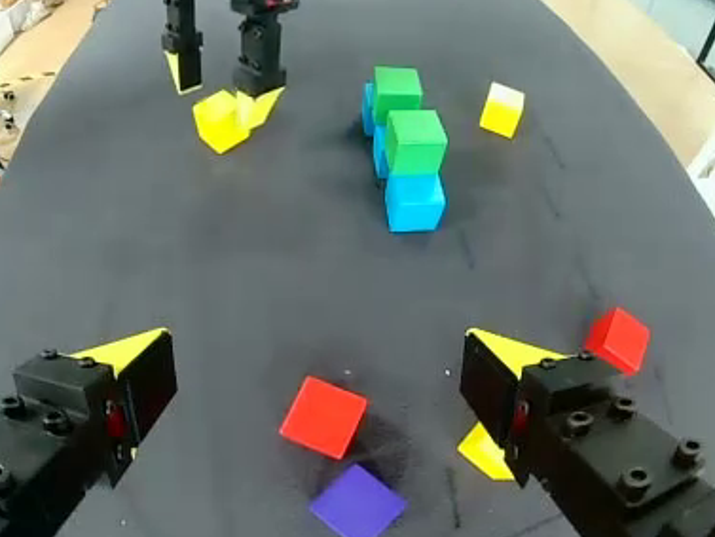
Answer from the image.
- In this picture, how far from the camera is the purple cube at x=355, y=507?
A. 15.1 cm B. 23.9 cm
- A.
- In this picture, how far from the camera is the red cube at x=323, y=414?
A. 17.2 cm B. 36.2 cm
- A.
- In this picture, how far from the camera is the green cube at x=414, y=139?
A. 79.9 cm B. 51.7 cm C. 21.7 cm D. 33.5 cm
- C.
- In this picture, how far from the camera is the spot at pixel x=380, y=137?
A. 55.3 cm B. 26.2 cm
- B.
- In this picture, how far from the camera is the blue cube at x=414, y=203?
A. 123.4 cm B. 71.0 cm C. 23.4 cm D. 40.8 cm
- C.
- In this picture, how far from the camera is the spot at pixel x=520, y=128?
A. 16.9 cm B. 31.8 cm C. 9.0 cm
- B.
